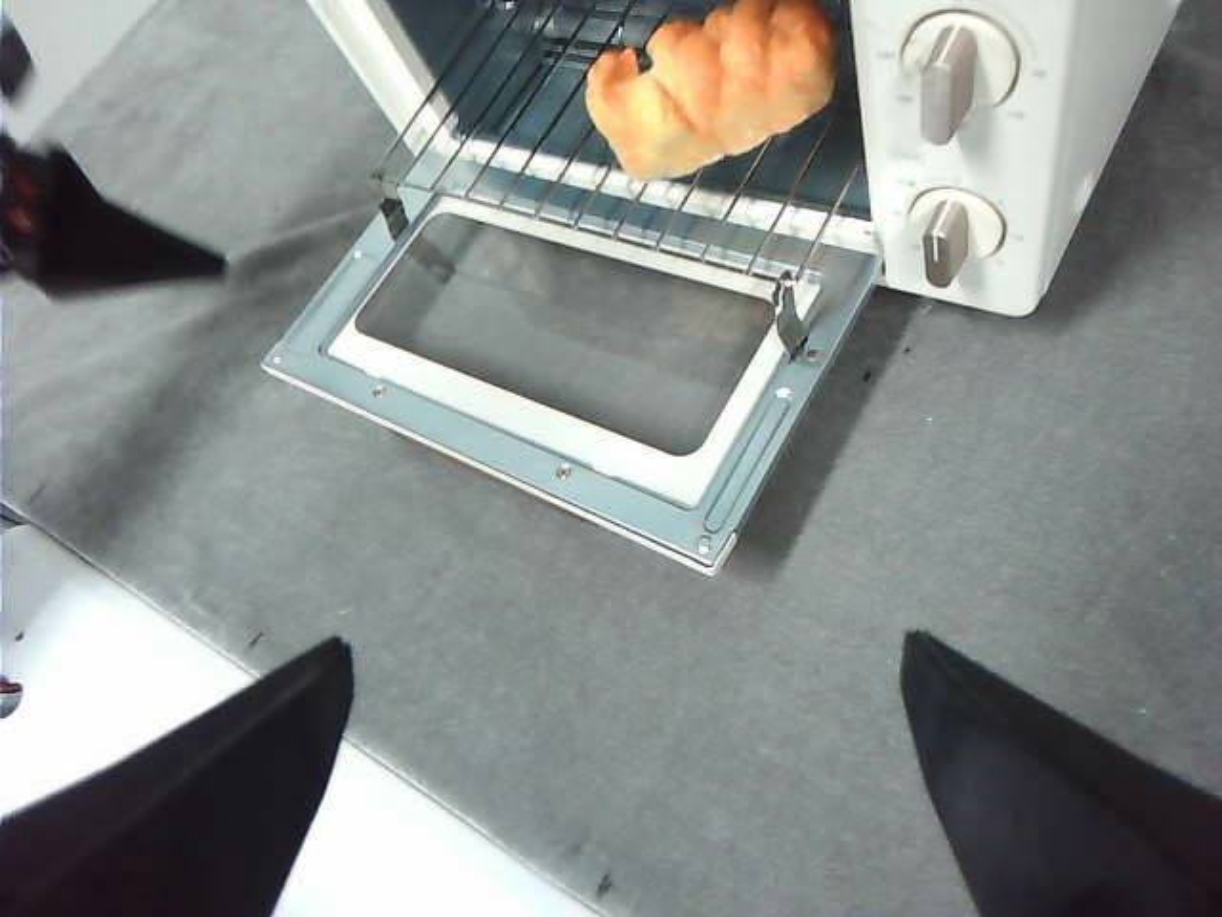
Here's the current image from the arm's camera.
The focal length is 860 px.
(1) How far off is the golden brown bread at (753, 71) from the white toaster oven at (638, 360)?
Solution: 6.0 inches
